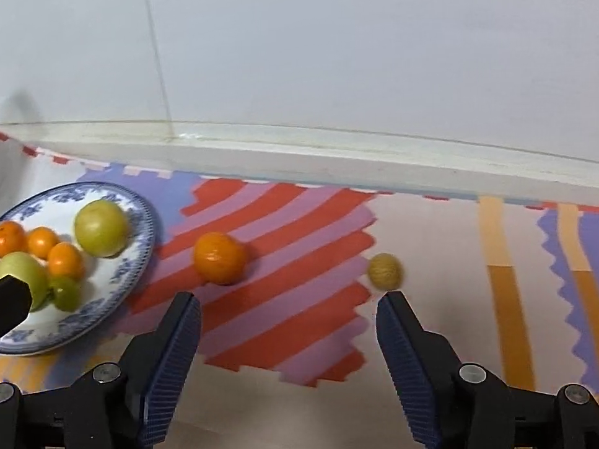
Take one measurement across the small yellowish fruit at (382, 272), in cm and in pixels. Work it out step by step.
Real span ≈ 2.8 cm
Edge pixels: (366, 272), (404, 272)
Span in pixels = 404 − 366 = 38 px
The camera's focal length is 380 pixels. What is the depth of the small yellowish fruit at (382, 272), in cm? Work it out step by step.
Distance = focal length × real span / span in pixels = 380 × 2.8 / 38 = 28.0 cm
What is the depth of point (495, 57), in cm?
26.5
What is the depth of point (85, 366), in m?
0.22
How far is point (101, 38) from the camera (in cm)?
33.2
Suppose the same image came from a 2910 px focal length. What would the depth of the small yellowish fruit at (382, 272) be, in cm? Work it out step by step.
Distance = focal length × real span / span in pixels = 2910 × 2.8 / 38 = 214.4 cm
